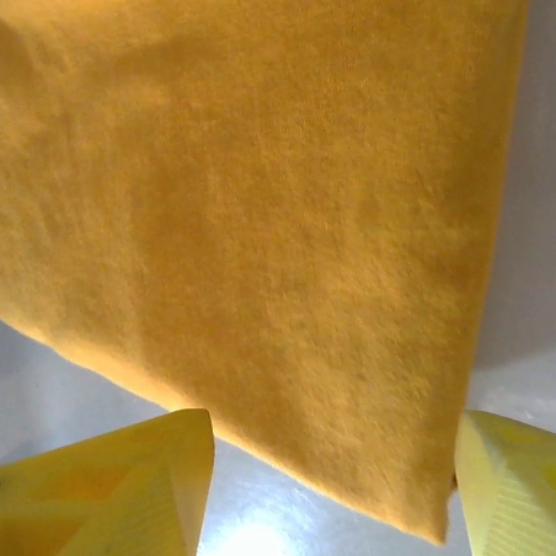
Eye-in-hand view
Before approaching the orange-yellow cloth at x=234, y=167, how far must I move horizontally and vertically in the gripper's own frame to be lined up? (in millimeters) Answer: left 28; up 35
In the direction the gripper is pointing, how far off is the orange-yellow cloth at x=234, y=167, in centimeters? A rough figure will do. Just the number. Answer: 6
